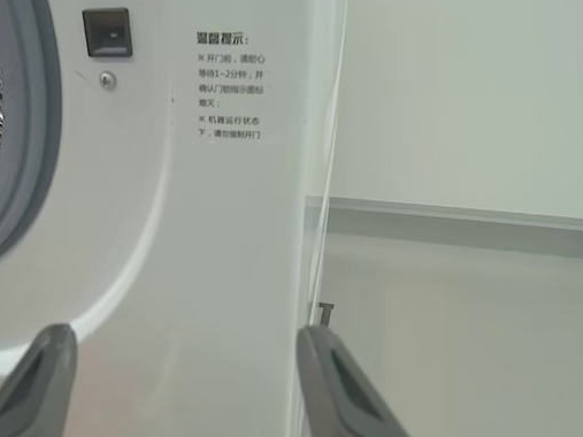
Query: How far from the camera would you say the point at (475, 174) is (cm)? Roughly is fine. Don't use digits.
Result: Eighty-six centimetres
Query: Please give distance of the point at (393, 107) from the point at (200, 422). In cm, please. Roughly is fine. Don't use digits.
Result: Fifty-nine centimetres
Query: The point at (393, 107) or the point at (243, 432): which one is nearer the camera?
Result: The point at (243, 432)
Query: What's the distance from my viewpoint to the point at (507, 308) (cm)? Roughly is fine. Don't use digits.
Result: Eighty-one centimetres
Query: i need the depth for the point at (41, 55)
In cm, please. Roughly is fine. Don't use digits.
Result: Twenty-four centimetres
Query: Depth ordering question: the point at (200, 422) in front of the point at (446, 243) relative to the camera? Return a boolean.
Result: True
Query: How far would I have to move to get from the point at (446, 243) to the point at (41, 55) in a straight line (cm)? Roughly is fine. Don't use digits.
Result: Seventy-eight centimetres
